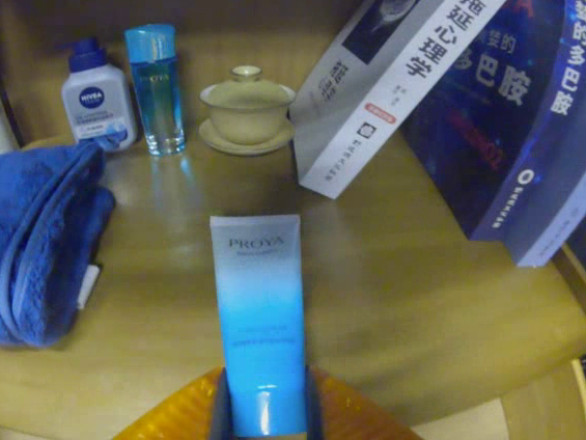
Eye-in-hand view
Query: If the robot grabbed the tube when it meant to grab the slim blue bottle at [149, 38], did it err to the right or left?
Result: right
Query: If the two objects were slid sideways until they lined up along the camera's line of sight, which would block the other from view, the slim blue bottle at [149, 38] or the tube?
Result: the tube
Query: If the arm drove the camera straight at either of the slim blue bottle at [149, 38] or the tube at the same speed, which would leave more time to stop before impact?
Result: the slim blue bottle
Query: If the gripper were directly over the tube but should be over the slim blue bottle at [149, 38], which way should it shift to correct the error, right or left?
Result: left
